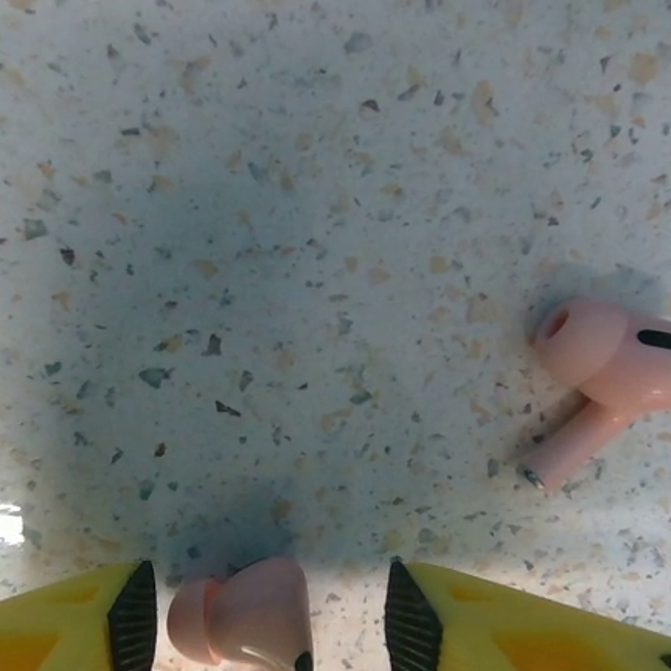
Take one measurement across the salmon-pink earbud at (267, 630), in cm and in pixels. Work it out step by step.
Actual size ≈ 2.1 cm
Edge pixels: (204, 580), (311, 665)
Size in pixels = sqrt((311 - 204)^2 + (665 - 580)^2) = 137 px
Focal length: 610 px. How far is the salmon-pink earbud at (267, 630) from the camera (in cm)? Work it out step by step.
Depth = focal length * actual size / size in pixels = 610 * 2.1 / 137 = 9.4 cm
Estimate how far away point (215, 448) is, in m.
0.095
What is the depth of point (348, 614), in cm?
10.5
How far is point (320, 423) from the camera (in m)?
0.095
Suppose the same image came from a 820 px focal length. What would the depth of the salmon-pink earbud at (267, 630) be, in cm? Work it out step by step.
Depth = focal length * actual size / size in pixels = 820 * 2.1 / 137 = 12.6 cm
